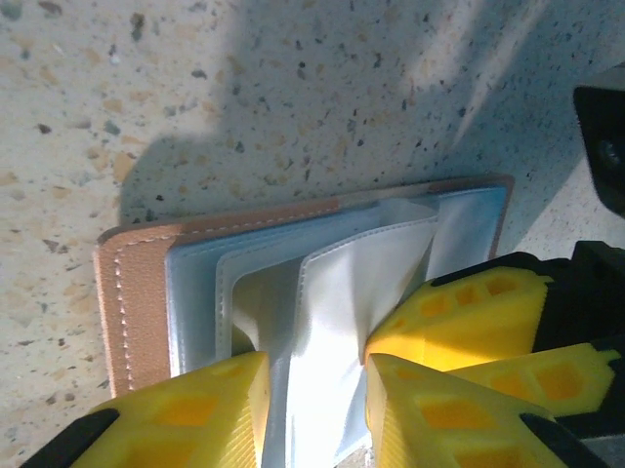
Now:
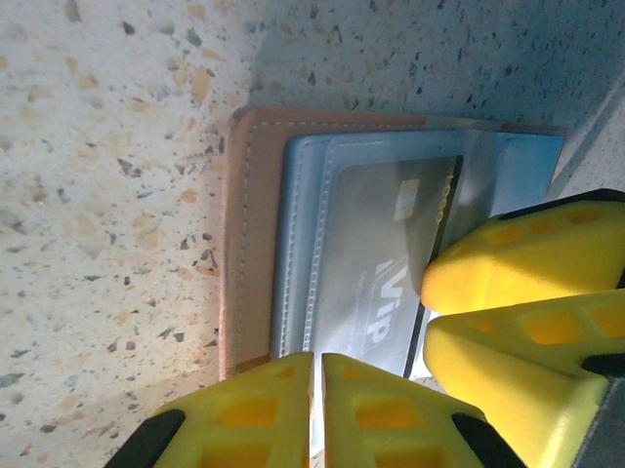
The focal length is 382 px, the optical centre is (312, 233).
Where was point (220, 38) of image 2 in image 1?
[139, 125]
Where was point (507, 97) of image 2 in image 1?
[463, 137]
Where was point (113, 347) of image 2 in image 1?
[52, 399]
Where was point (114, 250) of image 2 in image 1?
[47, 316]
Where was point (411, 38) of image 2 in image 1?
[347, 97]
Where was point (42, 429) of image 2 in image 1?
out of view
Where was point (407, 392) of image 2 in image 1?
on the gripper
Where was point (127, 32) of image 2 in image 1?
[43, 132]
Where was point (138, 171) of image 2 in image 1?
[64, 247]
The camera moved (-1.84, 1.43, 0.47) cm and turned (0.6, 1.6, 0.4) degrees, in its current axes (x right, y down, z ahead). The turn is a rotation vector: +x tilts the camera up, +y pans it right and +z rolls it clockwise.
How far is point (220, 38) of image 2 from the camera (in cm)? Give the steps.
Match in image 1: (139, 125)
Lens distortion: small
With the camera's turn undone = (139, 125) rotated by (-0.6, -1.6, -0.4) degrees = (126, 129)
Disparity in x = 126 - 220 = -94 px
Pixels from centre = 126 - 312 = -186 px
Depth = (focal length * move right - pixels from centre * move ahead) / disparity = (382 * (-1.84) - (-186) * 0.47) / (-94) = (-702.88 - (-87.42)) / (-94) = -615.46 / (-94) = 6.5 cm
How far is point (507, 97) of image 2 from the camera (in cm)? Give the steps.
Match in image 1: (463, 137)
Lens distortion: small
With the camera's turn undone = (463, 137) rotated by (-0.6, -1.6, -0.4) degrees = (450, 141)
Disparity in x = 450 - 507 = -57 px
Pixels from centre = 450 - 312 = 138 px
Depth = (focal length * move right - pixels from centre * move ahead) / disparity = (382 * (-1.84) - 138 * 0.47) / (-57) = (-702.88 - 64.86) / (-57) = -767.74 / (-57) = 13.5 cm
